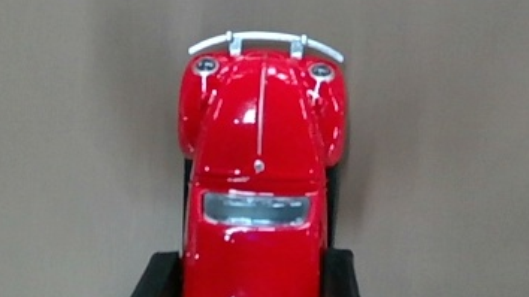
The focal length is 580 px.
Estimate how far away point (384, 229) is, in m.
0.17
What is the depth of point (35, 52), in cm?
16.2
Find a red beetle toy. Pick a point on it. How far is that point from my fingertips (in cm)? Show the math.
Where the fingertips would meet: pixel (252, 283), depth ≈ 16.4 cm
Red beetle toy: pixel (262, 109), depth ≈ 14.0 cm
Forward = object depth - fingertip depth = 14.0 - 16.4 = -2.4 cm
Right of the fingertips ≈ 0.4 cm
Down from the fingertips ≈ -5.1 cm
Straight-line distance = √(forward² + right² + down²) = √((-2.4)² + 0.4² + (-5.1)²) = 5.7 cm
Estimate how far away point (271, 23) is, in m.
0.16
